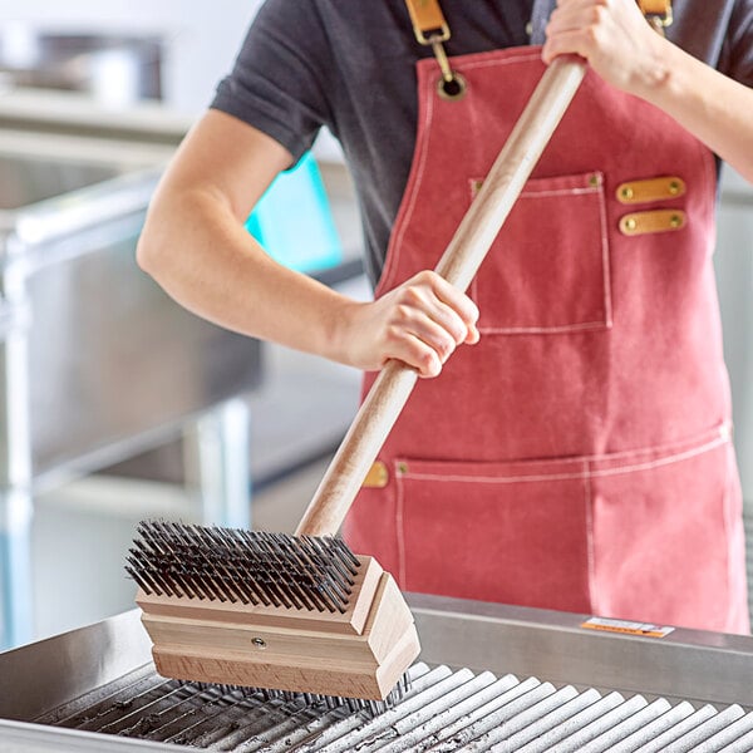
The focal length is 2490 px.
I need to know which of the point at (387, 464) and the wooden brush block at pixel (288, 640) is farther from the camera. The point at (387, 464) is further.
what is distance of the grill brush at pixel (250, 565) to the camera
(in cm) Around 204.4 cm.
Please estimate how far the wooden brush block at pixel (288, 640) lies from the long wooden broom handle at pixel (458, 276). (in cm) The distance is about 40.4 cm.
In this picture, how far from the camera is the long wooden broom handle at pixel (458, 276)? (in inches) I'd say 89.0 in.
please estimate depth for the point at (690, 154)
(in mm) About 2535 mm.
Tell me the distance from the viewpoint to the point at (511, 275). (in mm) Estimated at 2562 mm.
